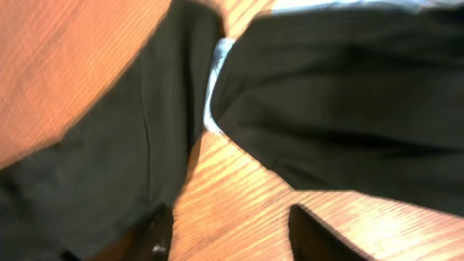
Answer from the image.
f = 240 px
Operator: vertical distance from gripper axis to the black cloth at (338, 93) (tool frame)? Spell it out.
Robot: two centimetres up
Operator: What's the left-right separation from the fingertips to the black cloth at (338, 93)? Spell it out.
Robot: nine centimetres right
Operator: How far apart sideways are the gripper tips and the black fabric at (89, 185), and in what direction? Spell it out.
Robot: eighteen centimetres left
